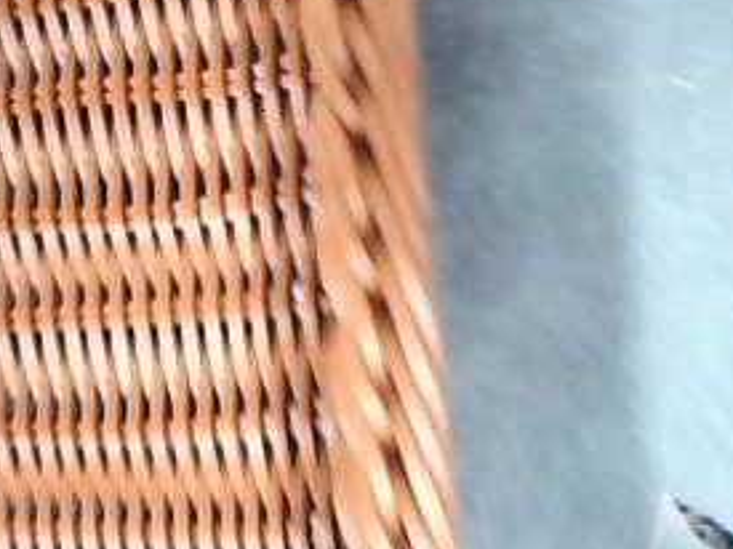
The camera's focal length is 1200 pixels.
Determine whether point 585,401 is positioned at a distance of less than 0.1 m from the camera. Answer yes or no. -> No
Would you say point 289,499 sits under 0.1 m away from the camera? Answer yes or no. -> No
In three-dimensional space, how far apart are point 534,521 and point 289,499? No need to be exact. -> Roughly 0.05 m
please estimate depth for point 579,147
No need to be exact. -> Roughly 0.22 m
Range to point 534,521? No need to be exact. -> Roughly 0.23 m
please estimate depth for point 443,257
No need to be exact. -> Roughly 0.23 m
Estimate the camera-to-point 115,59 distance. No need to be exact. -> Roughly 0.23 m
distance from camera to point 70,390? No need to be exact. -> Roughly 0.24 m
